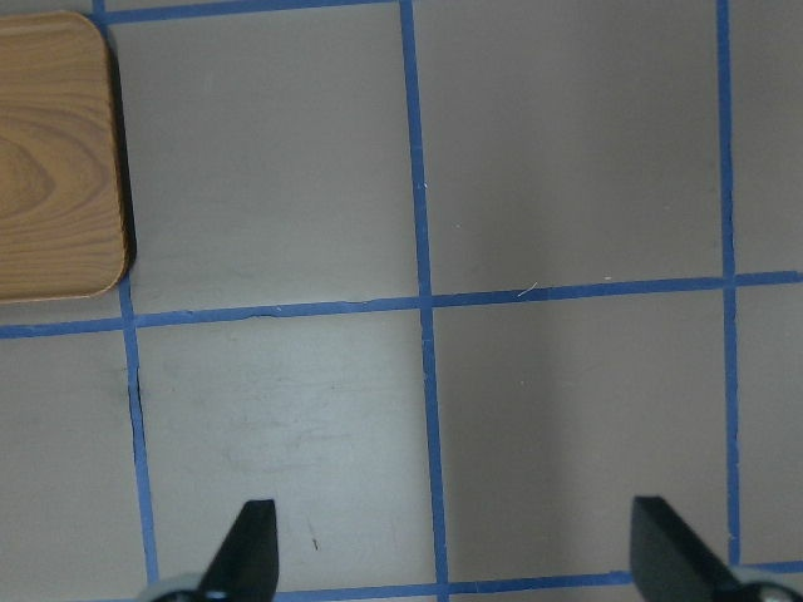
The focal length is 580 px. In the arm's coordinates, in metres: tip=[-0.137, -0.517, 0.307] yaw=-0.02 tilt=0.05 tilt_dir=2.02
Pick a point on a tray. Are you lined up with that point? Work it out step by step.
Tray: at (58, 162)
Spot straight below the gripper: (430, 352)
Offset right in the picture ≈ -0.295 m
Offset up in the picture ≈ 0.154 m
Picture right, in the arm's axes = (cos(yaw), sin(yaw)) = (cos(-0.02), sin(-0.02)) = (1.000, -0.020)
Picture up, in the arm's axes = (-sin(yaw), cos(yaw)) = (0.020, 1.000)
Move = offset right × picture right + offset up × picture up = -0.295 × (1.000, -0.020) + 0.154 × (0.020, 1.000) = (-0.292, 0.160) m
Target = tip + move = (-0.137, -0.517) + (-0.292, 0.160) = (-0.429, -0.357) m
Length of the move = √((-0.292)² + 0.160²) = 0.333 m
Lined up (within 0.02 m)? 0.333 ≥ 0.02, so no
